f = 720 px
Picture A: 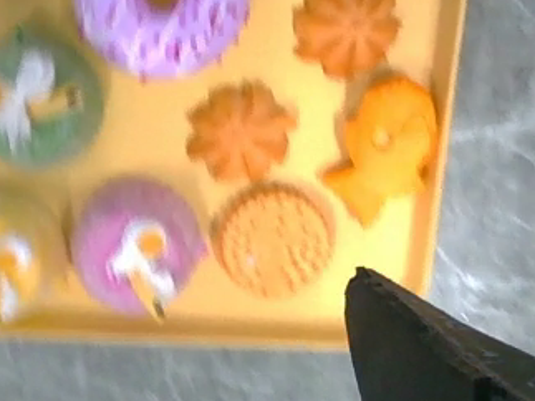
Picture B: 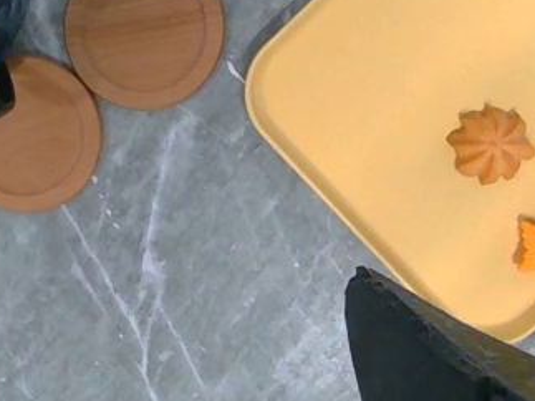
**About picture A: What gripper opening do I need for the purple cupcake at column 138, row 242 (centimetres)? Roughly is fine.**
5

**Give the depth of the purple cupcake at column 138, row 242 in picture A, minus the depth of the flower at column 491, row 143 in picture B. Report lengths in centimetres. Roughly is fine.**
-11

